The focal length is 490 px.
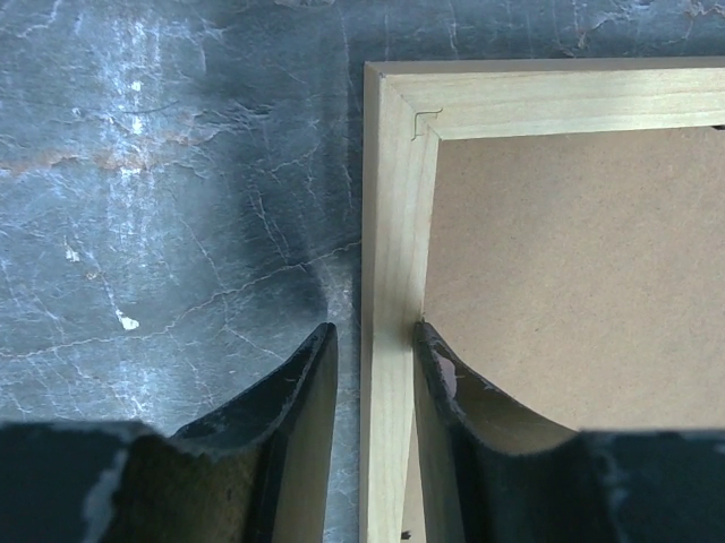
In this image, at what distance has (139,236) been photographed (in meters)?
0.129

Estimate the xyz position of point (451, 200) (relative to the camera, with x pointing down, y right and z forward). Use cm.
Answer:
(-2.0, 2.5, 13.8)

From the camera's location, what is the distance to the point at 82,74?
106 millimetres

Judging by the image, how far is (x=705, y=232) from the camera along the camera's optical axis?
0.532ft

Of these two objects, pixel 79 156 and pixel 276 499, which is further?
pixel 79 156

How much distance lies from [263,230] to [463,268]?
6.2cm

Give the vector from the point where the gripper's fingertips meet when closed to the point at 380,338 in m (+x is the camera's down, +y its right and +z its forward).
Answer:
(0.001, 0.002, 0.000)

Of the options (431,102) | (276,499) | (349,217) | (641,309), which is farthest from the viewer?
(641,309)

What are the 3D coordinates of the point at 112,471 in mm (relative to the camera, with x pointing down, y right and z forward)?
(13, -16, 32)

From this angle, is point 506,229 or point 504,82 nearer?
point 504,82

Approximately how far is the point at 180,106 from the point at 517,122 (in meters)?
0.080

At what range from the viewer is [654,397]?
0.675 feet

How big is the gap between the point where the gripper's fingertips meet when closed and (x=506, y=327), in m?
0.050

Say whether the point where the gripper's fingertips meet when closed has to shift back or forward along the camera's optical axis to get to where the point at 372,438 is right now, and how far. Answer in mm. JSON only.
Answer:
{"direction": "forward", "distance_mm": 24}

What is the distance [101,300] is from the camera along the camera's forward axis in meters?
0.136

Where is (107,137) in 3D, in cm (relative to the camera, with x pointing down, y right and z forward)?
(-3.1, -5.9, 11.4)

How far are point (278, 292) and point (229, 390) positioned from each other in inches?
1.65

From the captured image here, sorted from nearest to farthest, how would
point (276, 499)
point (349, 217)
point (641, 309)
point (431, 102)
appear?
point (276, 499) → point (431, 102) → point (349, 217) → point (641, 309)

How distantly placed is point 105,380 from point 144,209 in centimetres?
6.0

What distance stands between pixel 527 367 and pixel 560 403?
0.030m

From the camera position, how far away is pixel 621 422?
210mm

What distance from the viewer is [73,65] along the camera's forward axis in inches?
4.14

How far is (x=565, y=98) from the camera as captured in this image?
118 millimetres

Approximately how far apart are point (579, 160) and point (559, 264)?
0.035 metres

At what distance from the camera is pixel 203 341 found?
0.494 feet

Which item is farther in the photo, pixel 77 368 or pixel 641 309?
pixel 641 309

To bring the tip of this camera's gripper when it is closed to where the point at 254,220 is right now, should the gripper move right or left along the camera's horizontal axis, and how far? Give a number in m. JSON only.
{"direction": "left", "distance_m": 0.032}
